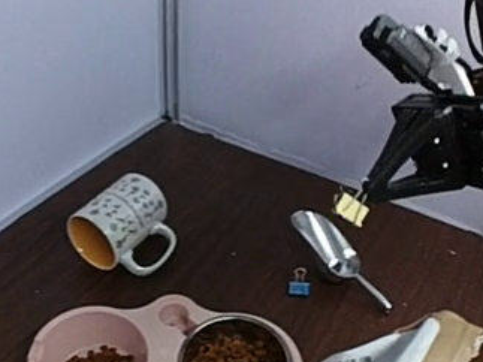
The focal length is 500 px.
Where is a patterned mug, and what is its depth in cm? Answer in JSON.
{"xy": [127, 213], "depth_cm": 64.2}
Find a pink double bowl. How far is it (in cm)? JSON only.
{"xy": [154, 332], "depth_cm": 52.0}
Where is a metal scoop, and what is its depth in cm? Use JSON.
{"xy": [331, 246], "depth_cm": 65.3}
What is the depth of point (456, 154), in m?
0.352
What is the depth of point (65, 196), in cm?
79.0
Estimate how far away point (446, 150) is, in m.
0.352
